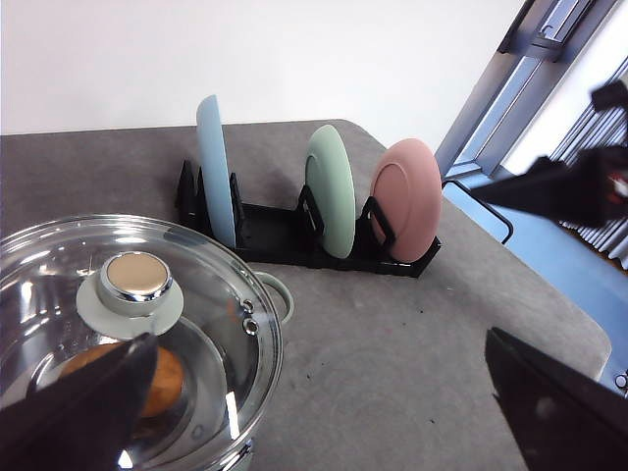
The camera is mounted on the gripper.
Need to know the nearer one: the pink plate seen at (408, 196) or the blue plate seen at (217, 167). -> The blue plate
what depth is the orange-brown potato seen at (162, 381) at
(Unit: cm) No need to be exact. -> 36 centimetres
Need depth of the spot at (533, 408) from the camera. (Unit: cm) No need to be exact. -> 9 centimetres
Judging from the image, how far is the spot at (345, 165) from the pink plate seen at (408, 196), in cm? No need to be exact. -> 13 centimetres
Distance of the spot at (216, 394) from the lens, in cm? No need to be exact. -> 43 centimetres
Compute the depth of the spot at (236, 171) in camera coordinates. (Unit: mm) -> 810 millimetres
